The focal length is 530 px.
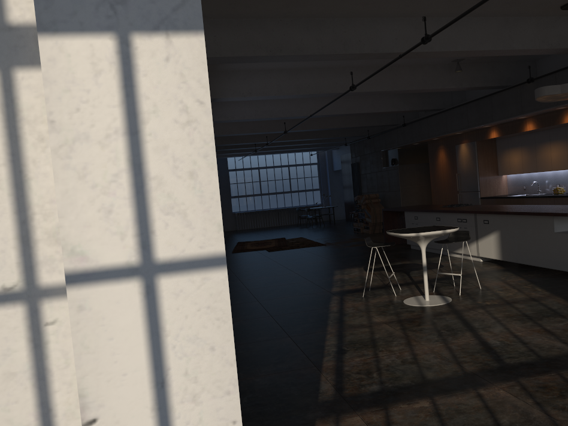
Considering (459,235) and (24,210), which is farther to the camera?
(459,235)

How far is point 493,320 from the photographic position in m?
5.66

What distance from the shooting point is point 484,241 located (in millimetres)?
9353

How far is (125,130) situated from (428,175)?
53.0 ft

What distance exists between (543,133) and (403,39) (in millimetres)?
5469

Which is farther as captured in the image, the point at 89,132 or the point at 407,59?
the point at 407,59

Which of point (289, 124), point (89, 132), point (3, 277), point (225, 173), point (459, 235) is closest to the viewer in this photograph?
point (89, 132)

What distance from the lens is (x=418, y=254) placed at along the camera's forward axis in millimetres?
11402

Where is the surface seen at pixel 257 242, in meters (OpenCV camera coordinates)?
(-0.87, 0.98, 17.83)

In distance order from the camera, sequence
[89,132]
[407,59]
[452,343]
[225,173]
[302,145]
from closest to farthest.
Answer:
1. [89,132]
2. [452,343]
3. [407,59]
4. [302,145]
5. [225,173]

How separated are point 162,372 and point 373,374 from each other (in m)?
3.30

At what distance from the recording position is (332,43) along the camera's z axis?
294 inches

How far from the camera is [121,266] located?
138cm

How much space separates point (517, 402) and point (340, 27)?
560 cm

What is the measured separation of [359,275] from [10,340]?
821 centimetres

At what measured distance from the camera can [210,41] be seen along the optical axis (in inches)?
280

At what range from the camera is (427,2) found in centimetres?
710

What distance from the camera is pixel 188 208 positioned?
4.63ft

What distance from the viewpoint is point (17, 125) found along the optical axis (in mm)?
1451

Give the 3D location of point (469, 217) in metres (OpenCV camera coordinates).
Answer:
(3.46, 0.08, 9.76)

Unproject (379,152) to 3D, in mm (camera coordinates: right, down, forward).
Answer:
(3240, -2052, 17890)

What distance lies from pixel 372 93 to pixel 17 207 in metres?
10.1

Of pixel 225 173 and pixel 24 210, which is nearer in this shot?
pixel 24 210
